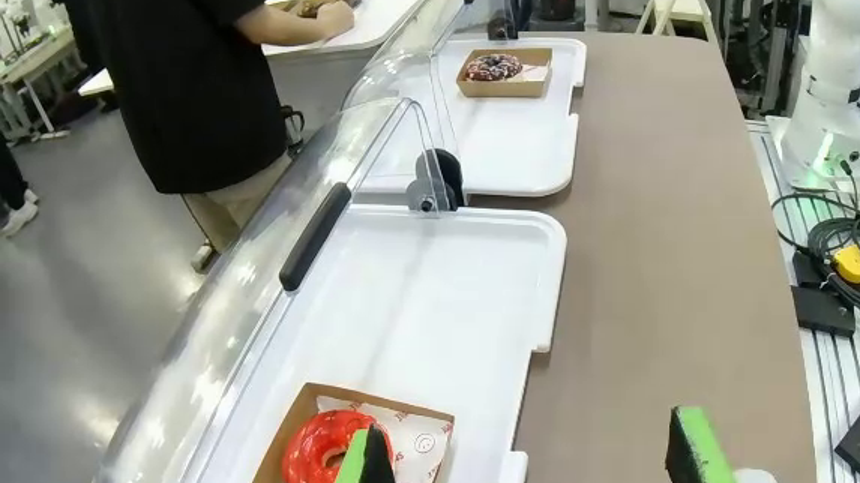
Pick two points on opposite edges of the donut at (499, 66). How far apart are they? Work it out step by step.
Actual size ≈ 8.6 cm
Opposite edges: (467, 67), (521, 67)
Apparent size = 521 - 467 = 54 px
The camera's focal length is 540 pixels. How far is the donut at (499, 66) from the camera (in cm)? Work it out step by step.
Depth = focal length * actual size / apparent size = 540 * 8.6 / 54 = 86.0 cm
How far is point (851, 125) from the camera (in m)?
0.770
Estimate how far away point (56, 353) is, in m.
1.794
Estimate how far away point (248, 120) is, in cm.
92.1
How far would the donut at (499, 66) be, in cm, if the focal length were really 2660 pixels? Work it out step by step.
Depth = focal length * actual size / apparent size = 2660 * 8.6 / 54 = 423.6 cm
